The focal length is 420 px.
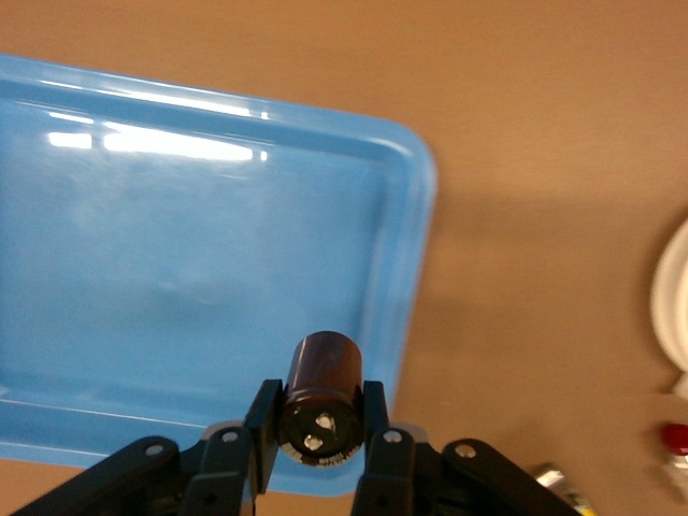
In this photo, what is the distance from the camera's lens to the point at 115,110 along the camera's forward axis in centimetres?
25.8

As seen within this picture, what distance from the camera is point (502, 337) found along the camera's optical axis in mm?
315

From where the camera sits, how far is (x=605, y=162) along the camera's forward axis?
0.948 feet

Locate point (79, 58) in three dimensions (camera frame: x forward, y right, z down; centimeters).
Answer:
(26.0, -16.9, -12.8)

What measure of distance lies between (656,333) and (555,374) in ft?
0.273

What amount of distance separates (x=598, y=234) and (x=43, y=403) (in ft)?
1.405

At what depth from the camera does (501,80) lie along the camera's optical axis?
27.4 cm

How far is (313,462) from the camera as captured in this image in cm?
13.9

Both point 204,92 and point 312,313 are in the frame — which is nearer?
point 204,92

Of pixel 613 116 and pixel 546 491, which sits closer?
pixel 546 491

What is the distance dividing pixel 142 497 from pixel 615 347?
1.112 ft

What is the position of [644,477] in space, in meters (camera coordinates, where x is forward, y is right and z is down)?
(0.350, 0.251, 0.182)

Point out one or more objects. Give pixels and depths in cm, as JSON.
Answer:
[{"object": "capacitor", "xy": [324, 371], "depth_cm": 14.5}, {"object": "blue tray", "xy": [162, 270], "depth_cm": 29.1}]

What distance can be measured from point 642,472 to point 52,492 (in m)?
0.424

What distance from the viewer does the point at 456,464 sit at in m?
0.104

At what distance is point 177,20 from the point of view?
0.845 feet

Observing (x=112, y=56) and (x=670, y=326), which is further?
(x=670, y=326)

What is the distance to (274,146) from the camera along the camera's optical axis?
276 millimetres
